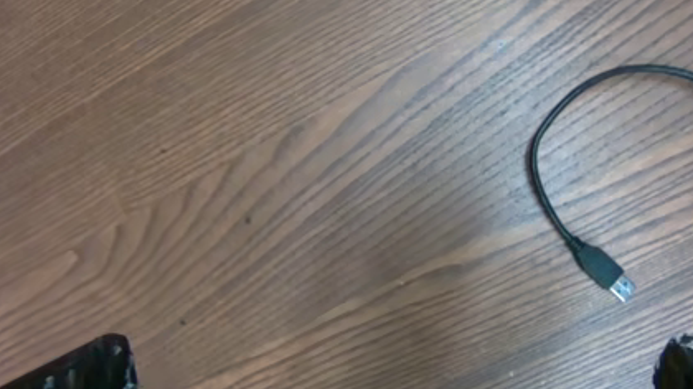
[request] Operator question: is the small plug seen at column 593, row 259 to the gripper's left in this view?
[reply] No.
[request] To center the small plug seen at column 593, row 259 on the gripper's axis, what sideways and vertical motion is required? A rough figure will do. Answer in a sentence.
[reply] To line the gripper up with the small plug seen at column 593, row 259 in its own frame, it should move 12 cm to the right and 11 cm down.
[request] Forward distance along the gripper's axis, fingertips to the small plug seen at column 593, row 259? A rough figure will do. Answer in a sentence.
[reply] Measured along the approach axis, the fingertips are short of the small plug seen at column 593, row 259 by 20 cm.
